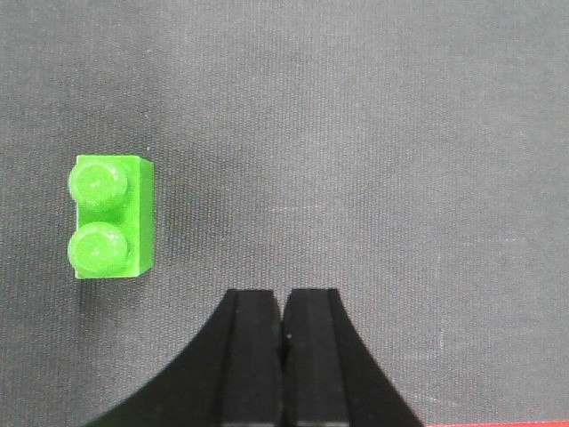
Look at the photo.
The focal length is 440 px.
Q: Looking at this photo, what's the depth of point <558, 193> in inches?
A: Somewhere near 11.5 inches.
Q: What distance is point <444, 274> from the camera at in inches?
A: Estimated at 11.0 inches.
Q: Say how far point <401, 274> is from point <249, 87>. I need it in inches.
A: Around 5.9 inches, point to point.
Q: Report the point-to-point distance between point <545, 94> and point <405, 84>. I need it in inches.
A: Best guess: 3.8 inches.
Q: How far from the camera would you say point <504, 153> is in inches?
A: Roughly 11.3 inches.
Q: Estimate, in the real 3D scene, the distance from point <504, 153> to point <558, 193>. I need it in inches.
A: Around 1.8 inches, point to point.
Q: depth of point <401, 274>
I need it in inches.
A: The depth is 10.8 inches.
